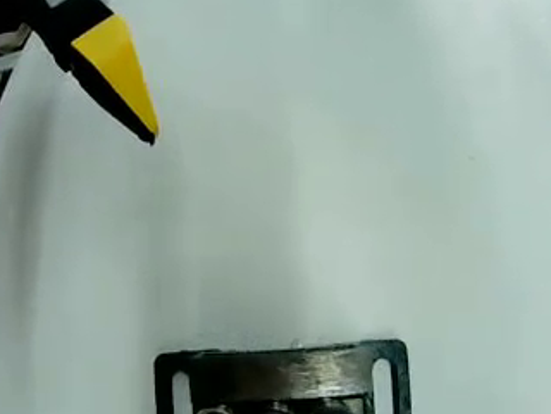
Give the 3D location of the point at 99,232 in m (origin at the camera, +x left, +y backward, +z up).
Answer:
(0.113, -0.215, -0.014)

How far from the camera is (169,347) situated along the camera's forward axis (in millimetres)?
187

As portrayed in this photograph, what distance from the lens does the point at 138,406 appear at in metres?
0.174

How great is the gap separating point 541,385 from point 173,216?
0.267m

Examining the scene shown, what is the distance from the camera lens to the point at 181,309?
0.196 m

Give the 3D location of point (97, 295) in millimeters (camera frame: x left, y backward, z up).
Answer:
(109, -199, -52)

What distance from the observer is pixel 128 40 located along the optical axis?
11.1 cm

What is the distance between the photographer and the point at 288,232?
0.213 meters

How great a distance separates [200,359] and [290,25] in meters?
0.265

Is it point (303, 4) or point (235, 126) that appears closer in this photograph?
point (235, 126)

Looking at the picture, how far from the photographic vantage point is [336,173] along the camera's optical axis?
0.228m

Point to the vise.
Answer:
(190,383)

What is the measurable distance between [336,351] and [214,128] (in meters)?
0.163

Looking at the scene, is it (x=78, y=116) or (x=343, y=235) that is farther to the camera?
(x=78, y=116)

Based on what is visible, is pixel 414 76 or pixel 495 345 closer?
pixel 495 345

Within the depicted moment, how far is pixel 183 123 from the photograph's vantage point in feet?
0.803

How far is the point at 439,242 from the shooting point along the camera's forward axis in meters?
0.209

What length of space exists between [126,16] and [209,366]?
1.062 ft
